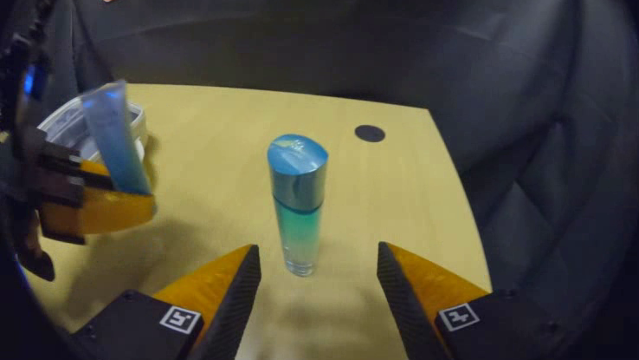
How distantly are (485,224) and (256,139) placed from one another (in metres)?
0.967

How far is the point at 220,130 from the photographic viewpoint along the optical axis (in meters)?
0.520

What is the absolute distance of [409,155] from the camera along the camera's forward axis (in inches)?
19.17

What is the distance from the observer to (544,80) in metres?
0.559

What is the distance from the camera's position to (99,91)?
5.65 inches

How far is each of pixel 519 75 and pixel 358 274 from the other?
68.8cm

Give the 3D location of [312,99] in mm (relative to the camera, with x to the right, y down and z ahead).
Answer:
(-17, -221, 665)

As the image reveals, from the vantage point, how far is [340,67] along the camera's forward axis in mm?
620

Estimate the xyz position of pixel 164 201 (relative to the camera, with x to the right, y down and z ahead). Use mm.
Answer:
(-218, 38, 358)

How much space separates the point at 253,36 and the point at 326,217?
0.518m

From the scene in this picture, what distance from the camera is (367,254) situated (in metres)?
0.318

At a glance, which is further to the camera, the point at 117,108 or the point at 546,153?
the point at 546,153

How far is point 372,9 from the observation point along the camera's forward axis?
502 millimetres

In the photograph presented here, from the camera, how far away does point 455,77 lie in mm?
597

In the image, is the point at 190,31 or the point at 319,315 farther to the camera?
the point at 190,31

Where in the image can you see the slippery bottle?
(298, 203)

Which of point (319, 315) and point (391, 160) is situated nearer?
point (319, 315)

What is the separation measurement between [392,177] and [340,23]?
39.8 centimetres
